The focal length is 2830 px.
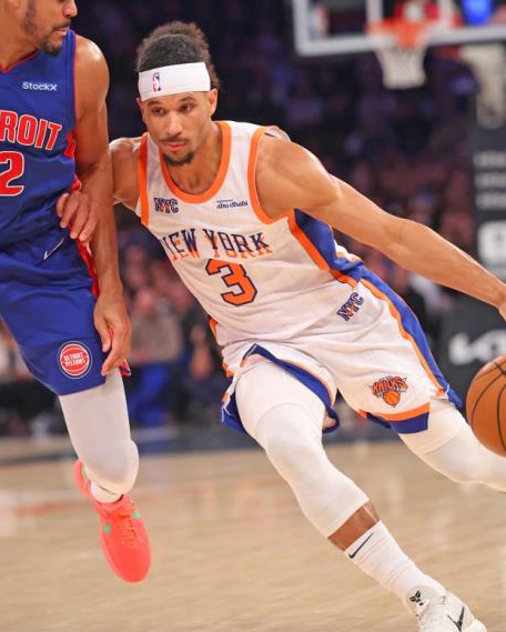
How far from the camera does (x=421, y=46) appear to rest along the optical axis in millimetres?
22949

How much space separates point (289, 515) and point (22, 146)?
21.7 feet

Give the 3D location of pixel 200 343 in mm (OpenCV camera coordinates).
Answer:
(-499, 263, 26784)

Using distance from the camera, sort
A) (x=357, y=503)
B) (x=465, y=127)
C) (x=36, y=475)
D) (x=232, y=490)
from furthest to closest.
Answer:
(x=465, y=127)
(x=36, y=475)
(x=232, y=490)
(x=357, y=503)

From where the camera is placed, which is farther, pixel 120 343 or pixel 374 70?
pixel 374 70

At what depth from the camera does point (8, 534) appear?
576 inches

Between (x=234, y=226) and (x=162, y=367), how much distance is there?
1851 cm

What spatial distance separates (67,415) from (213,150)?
0.94 m

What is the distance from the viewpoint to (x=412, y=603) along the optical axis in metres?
8.15

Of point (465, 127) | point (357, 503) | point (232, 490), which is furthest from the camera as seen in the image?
point (465, 127)

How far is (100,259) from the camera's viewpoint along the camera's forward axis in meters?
8.95

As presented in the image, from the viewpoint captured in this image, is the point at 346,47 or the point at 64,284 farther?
the point at 346,47

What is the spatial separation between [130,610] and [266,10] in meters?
26.0

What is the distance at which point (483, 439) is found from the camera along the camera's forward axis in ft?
27.5

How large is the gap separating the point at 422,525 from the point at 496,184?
34.5 ft

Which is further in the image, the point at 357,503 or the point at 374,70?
the point at 374,70

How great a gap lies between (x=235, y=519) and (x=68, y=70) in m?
6.44

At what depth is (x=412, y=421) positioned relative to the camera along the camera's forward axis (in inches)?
347

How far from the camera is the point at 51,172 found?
861cm

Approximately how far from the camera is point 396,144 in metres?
32.8

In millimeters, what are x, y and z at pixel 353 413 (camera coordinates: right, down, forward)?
(936, 910, 26353)

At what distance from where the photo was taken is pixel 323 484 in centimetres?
807

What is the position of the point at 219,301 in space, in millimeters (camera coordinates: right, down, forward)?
(-108, -46, 9032)
